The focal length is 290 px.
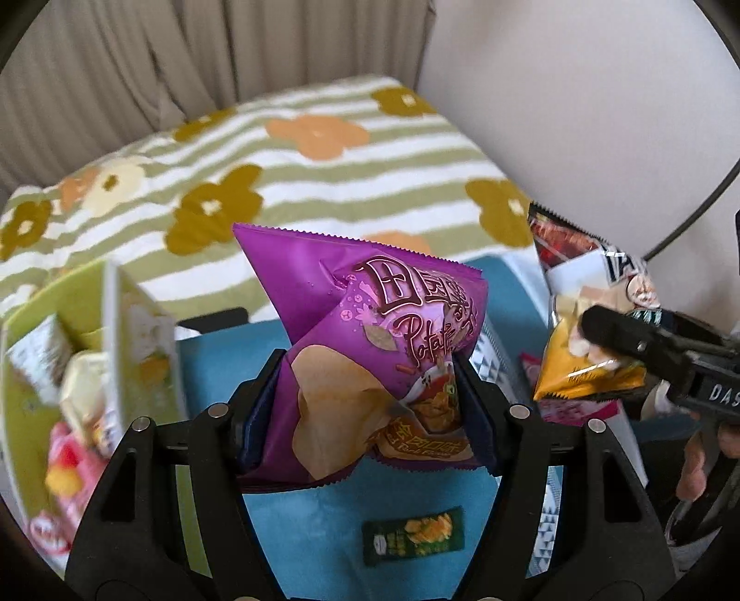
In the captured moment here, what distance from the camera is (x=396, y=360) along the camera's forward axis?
0.280 feet

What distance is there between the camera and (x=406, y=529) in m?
0.197

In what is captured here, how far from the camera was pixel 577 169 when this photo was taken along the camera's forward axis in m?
0.632

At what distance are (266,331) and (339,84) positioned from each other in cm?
120.2

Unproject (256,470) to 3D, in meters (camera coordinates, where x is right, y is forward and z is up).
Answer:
(-0.034, 0.067, -0.054)

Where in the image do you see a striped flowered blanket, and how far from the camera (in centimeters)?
[324,175], 70.8 centimeters

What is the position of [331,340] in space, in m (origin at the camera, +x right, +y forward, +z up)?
(-0.012, 0.085, -0.016)

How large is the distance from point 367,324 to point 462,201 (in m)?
0.713

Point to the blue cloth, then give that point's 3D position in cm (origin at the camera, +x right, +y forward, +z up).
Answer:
[315,523], at (-5.3, 20.1, -22.5)

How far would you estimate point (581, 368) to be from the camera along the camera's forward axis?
0.382ft

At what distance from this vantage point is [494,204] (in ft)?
2.327

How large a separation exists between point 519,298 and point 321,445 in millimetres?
344

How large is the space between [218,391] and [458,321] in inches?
10.66

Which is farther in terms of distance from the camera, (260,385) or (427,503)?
(427,503)

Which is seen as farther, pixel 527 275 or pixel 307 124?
pixel 307 124

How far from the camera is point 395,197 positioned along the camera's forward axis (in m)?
0.704

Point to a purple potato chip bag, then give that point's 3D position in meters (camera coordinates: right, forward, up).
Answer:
[370, 352], at (0.000, 0.084, -0.019)

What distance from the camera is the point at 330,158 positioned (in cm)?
74.9

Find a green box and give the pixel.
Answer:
[42, 379]

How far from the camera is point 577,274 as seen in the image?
0.505ft

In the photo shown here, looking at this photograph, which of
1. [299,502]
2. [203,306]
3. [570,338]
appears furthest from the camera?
[203,306]

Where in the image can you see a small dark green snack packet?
(413, 536)
